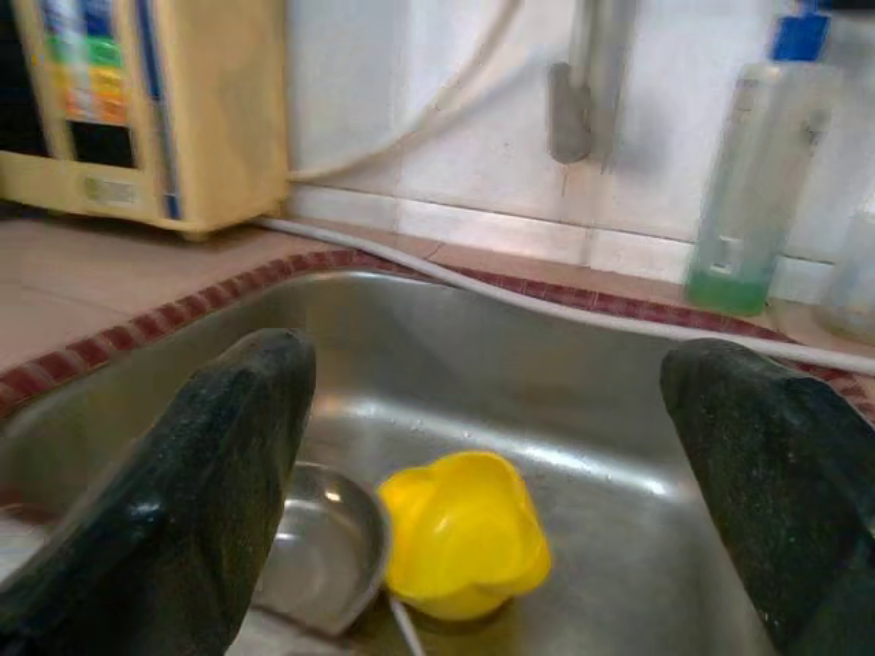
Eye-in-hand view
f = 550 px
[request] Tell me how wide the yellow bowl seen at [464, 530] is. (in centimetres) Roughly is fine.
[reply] approximately 10 centimetres
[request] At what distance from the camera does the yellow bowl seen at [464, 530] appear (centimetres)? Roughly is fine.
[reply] approximately 37 centimetres
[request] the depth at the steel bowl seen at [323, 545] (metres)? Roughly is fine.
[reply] approximately 0.39 metres
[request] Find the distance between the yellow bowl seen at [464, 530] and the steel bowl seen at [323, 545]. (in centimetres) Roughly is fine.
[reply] approximately 10 centimetres
